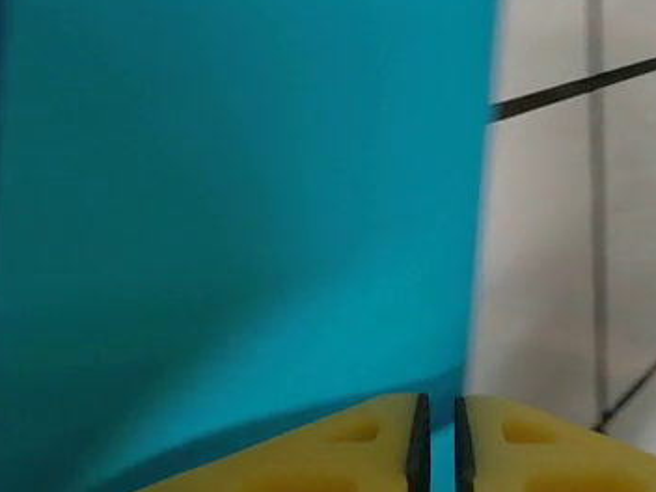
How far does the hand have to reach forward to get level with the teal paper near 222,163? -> 23mm
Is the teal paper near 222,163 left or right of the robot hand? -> left
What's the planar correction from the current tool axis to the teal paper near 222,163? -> 31mm to the left; 26mm up
